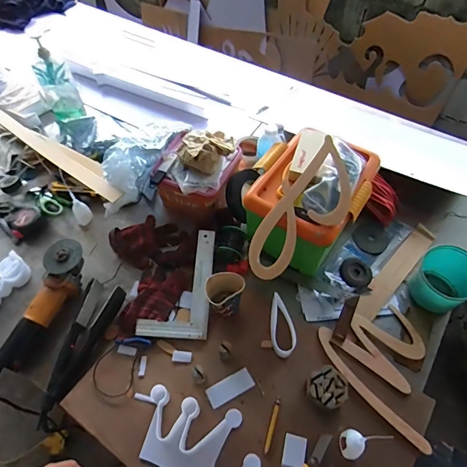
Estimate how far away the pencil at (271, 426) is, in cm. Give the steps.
Edges: (278, 398), (265, 455)
Actual span parallel to the image plane ~ 11.0 cm
Apparent span = sqrt((278 - 265)**2 + (455 - 398)**2) = 58 px
Focal length ~ 370 px
Depth = focal length * actual span / apparent span = 370 * 11.0 / 58 = 70.2 cm
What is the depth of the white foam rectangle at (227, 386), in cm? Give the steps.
Edges: (208, 400), (250, 376)
Actual span parallel to the image plane ~ 9.7 cm
Apparent span = sqrt((250 - 208)**2 + (400 - 376)**2) = 48 px
Depth = focal length * actual span / apparent span = 370 * 9.7 / 48 = 74.8 cm
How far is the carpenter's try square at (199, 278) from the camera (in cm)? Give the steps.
Edges: (200, 230), (191, 339)
Actual span parallel to the image plane ~ 25.1 cm
Apparent span = sqrt((200 - 191)**2 + (339 - 230)**2) = 109 px
Depth = focal length * actual span / apparent span = 370 * 25.1 / 109 = 85.2 cm
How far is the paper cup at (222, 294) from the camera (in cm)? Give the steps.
Edges: (225, 271), (225, 316)
Actual span parallel to the image plane ~ 9.6 cm
Apparent span = 316 - 271 = 45 px
Depth = focal length * actual span / apparent span = 370 * 9.6 / 45 = 78.9 cm
